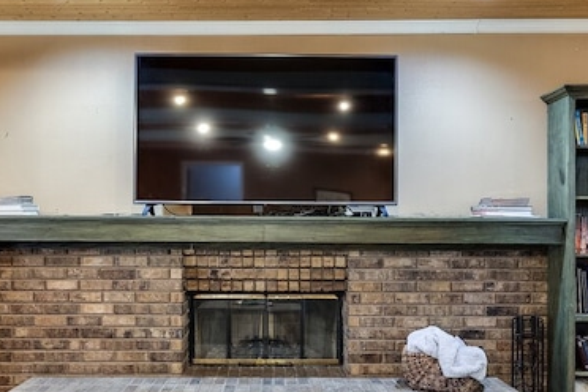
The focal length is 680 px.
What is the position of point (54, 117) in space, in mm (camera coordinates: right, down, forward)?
(-1485, -485, 4153)

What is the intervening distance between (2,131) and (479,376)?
316 centimetres

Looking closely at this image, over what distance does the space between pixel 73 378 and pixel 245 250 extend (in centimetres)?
127

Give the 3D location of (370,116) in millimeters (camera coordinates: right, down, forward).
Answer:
(451, -472, 4103)

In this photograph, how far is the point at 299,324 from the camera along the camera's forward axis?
430 centimetres

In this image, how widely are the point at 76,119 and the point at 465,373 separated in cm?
272

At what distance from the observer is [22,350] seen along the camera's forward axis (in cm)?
399

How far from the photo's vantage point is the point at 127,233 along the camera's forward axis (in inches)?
153

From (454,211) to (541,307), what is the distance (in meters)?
0.78

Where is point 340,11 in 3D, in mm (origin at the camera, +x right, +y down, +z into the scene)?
(267, -1070, 4036)

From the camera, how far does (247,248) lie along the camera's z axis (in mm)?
4133

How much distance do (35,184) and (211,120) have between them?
3.84 feet

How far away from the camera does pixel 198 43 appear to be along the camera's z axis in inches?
167

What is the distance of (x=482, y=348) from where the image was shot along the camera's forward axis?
4.15 m

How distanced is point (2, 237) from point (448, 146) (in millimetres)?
2726

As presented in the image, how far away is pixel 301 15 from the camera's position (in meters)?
4.09

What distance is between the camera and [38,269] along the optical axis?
4020 mm

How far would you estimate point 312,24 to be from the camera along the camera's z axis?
13.9 ft
